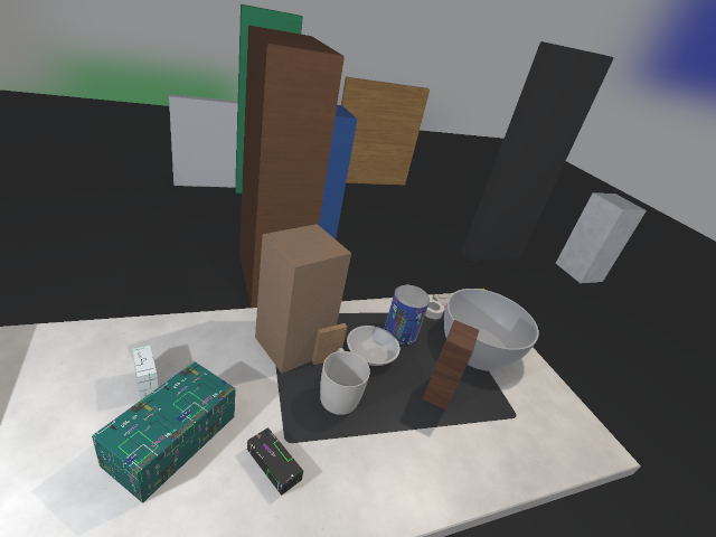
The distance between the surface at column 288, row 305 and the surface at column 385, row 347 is 267 millimetres.
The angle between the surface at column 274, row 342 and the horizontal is 90 deg.
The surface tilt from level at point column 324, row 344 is 90 deg.
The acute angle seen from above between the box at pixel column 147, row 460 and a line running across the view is 60 deg.
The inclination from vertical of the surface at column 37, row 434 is 90 deg.
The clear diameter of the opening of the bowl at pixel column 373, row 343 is 99 millimetres.
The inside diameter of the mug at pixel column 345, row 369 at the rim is 77 millimetres.
